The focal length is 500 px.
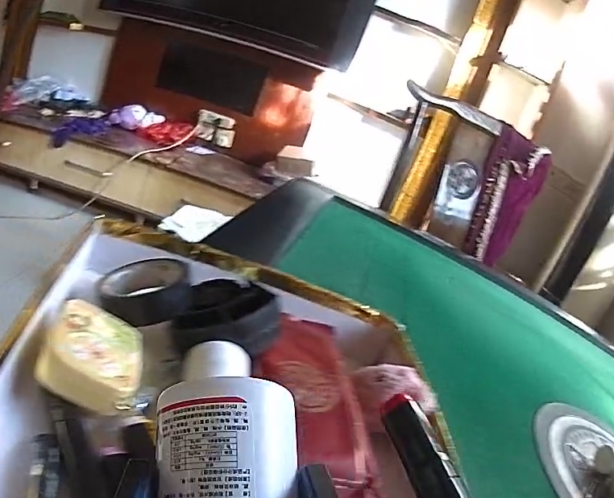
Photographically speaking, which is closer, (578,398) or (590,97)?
(578,398)

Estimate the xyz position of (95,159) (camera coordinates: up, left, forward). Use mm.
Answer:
(434, 918, 2066)

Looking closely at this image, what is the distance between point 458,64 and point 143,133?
58.91 inches

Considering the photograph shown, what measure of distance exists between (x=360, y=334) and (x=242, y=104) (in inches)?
84.05

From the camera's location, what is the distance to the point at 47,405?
0.636 feet

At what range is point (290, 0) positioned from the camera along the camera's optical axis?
2.028m

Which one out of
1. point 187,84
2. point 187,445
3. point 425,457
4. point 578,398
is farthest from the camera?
point 187,84

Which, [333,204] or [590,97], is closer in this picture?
[333,204]

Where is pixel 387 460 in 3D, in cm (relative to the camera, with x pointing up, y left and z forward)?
(-12.3, -5.1, 27.4)

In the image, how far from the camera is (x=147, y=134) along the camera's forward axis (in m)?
2.263

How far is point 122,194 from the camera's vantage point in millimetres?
2089

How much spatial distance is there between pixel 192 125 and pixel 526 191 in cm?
164.1

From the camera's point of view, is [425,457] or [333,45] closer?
[425,457]

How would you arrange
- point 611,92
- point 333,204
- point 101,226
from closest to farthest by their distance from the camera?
1. point 101,226
2. point 333,204
3. point 611,92

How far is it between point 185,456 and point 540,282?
225.8 cm

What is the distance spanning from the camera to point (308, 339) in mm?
311

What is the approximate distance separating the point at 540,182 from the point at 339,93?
46.67 inches

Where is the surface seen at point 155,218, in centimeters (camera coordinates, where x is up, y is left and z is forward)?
(14.6, 64.7, 209.5)

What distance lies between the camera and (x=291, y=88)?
89.56 inches

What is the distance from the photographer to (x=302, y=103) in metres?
2.290

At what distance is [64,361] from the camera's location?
0.624 feet

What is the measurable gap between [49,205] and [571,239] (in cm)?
231.2

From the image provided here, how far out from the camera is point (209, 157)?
7.534 feet
